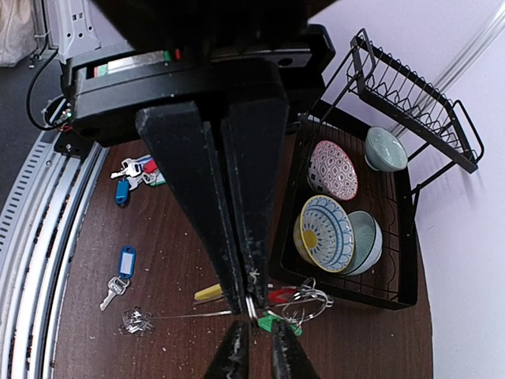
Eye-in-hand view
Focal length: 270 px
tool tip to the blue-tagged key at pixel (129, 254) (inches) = 12.6
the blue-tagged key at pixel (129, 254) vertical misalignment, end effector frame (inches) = down: 5.6
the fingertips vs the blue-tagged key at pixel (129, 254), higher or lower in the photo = lower
